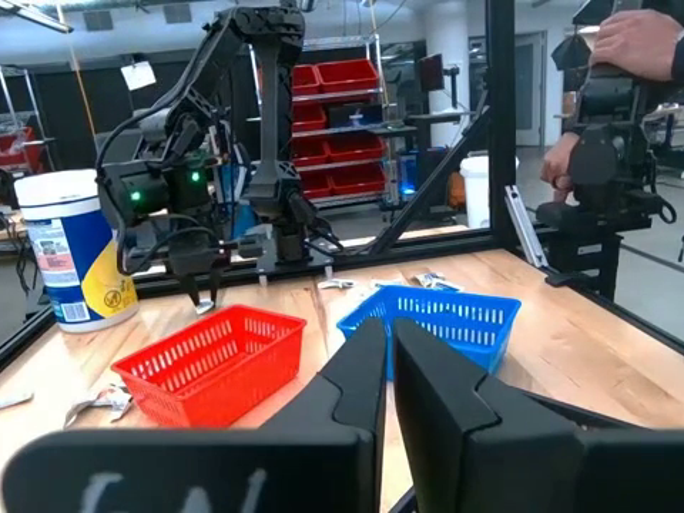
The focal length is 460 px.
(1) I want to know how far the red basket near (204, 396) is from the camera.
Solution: 37.2 cm
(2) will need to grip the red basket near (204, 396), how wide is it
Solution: 15.9 cm
